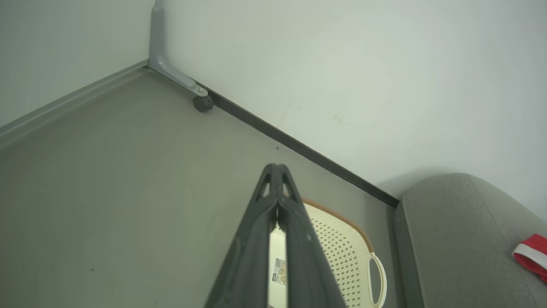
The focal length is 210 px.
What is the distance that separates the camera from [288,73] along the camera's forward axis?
635mm

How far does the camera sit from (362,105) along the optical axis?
0.638m

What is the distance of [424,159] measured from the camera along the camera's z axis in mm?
697

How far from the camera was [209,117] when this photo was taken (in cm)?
73.1

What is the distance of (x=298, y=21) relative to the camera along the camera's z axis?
539mm

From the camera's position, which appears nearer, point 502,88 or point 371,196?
point 502,88

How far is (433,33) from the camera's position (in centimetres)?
47.7

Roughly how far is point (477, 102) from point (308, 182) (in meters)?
0.535

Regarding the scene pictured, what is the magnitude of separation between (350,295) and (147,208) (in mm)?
515

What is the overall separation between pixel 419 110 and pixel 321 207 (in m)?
0.420

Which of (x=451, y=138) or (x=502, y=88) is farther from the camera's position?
(x=451, y=138)

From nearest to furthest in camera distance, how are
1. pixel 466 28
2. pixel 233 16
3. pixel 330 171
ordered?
1. pixel 466 28
2. pixel 233 16
3. pixel 330 171

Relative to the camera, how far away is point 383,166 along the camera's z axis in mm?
763

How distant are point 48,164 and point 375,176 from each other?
0.973 metres

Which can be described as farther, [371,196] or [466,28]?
[371,196]

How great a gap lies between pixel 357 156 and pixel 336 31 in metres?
0.421

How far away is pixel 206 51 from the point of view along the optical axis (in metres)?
0.658

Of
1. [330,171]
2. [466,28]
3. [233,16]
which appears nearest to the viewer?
[466,28]

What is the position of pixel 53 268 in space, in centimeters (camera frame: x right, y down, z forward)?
(-39.6, 18.6, 34.1)

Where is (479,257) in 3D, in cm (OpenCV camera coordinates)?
(47.7, 21.9, 45.7)

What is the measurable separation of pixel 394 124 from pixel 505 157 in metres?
0.356

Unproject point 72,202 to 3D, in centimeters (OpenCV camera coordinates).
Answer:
(-42.4, 8.1, 41.3)

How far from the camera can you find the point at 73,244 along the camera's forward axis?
1.233ft
